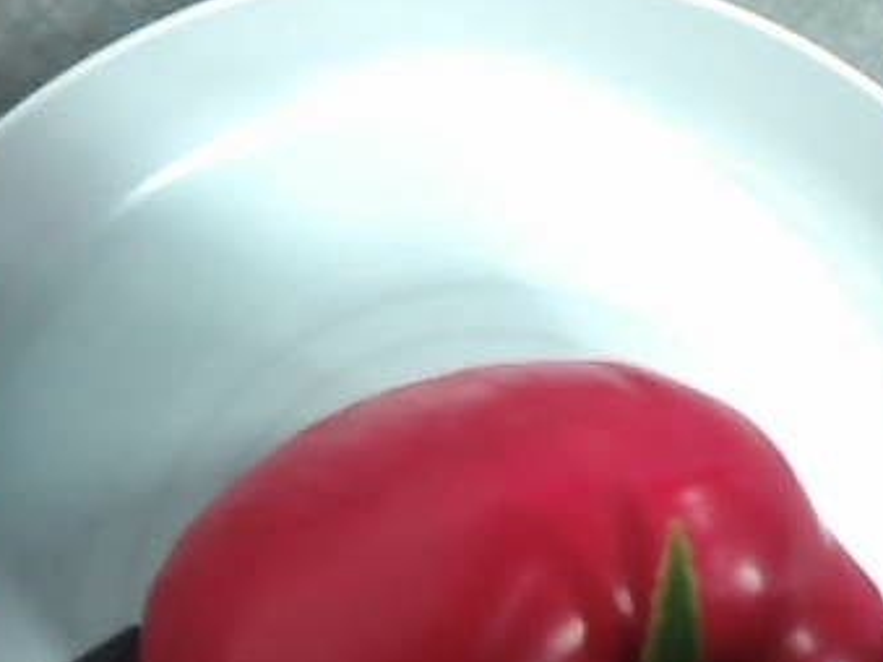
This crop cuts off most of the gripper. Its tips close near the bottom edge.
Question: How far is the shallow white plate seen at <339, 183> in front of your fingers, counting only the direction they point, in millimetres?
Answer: 63 millimetres.

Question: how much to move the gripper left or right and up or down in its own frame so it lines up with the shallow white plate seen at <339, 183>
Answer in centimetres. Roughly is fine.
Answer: Left: 3 centimetres, up: 4 centimetres.

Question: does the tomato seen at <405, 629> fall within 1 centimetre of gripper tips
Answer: No.

